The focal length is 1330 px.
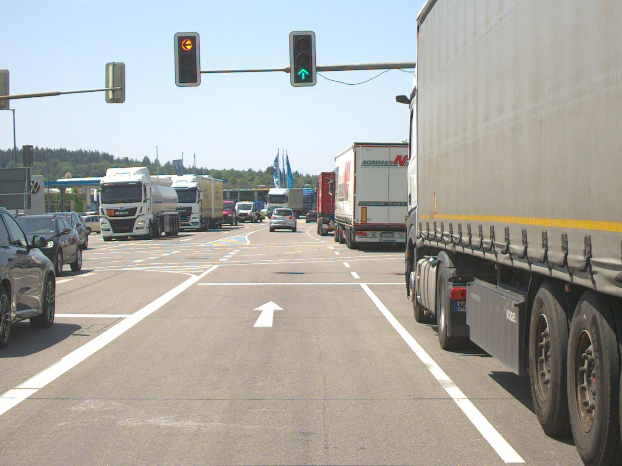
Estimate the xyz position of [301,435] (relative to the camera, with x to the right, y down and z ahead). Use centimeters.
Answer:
(-7, 139, 920)

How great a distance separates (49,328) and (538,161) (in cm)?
1003

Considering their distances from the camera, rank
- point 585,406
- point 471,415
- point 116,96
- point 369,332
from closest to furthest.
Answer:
point 585,406 < point 471,415 < point 369,332 < point 116,96

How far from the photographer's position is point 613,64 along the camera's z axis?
22.8 ft

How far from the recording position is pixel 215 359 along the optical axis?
13982mm

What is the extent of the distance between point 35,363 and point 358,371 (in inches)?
128

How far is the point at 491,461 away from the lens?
8262 millimetres

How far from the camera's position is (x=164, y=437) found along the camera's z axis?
29.8ft

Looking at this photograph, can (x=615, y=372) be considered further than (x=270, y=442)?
No

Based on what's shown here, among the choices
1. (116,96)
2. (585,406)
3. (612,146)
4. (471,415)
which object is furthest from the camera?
(116,96)

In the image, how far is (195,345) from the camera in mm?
15613

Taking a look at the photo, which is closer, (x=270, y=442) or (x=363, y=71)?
(x=270, y=442)

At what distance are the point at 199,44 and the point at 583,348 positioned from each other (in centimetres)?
2661

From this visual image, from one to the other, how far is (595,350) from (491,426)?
7.33 feet

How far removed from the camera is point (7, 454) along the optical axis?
8.54 m

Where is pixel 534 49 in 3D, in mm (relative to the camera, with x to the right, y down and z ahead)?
(1545, -1258, 9207)

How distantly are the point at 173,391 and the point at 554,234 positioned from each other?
14.2ft

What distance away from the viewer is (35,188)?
78.8 metres

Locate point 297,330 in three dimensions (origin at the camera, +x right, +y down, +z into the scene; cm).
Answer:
(-18, 126, 1740)

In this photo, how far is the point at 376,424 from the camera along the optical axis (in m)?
9.79

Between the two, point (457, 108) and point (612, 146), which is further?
point (457, 108)

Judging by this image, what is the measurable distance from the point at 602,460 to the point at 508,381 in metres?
4.78

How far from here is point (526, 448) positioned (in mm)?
8686
